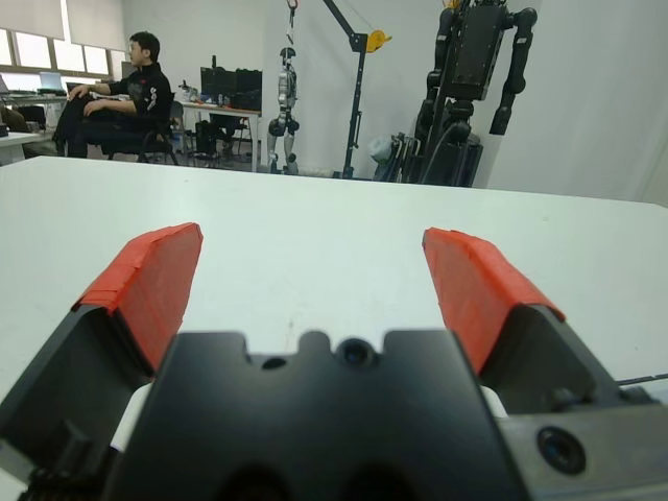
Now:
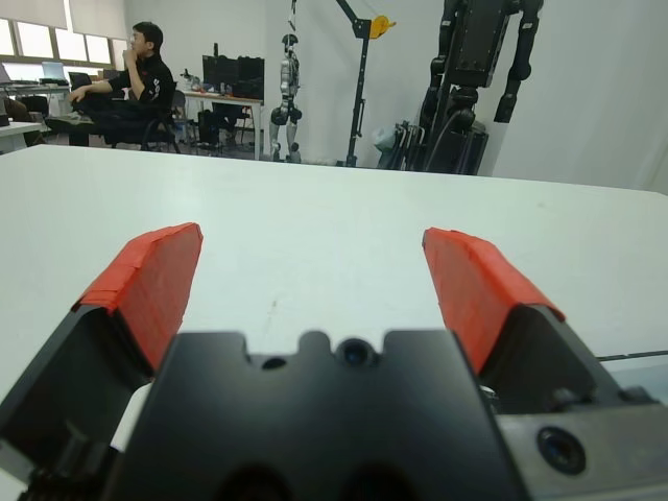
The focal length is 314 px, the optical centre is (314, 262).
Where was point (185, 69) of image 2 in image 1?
[183, 80]
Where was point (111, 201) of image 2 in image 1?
[115, 217]
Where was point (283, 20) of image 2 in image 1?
[281, 33]
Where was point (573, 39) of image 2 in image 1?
[565, 53]
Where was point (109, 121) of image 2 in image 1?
[106, 131]
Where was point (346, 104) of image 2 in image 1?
[342, 116]
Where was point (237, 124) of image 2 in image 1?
[234, 135]
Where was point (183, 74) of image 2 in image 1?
[181, 85]
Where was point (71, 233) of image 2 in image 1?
[76, 251]
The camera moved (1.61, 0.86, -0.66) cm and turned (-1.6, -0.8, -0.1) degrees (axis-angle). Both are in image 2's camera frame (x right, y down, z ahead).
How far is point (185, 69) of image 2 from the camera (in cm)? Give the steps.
Same point in image 1: (183, 80)
Lens distortion: small
Corrected for the turn = (183, 80) rotated by (1.6, 0.8, 0.1) degrees = (186, 69)
Shift in x = 186 - 185 = 1 px, too small to triangulate
Estimated depth ≈ 311.6 cm
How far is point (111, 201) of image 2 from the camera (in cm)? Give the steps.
Same point in image 1: (115, 217)
Lens distortion: small
Corrected for the turn = (115, 217) rotated by (1.6, 0.8, 0.1) degrees = (120, 208)
Shift in x = 120 - 111 = 9 px, too small to triangulate
Estimated depth ≈ 37.2 cm
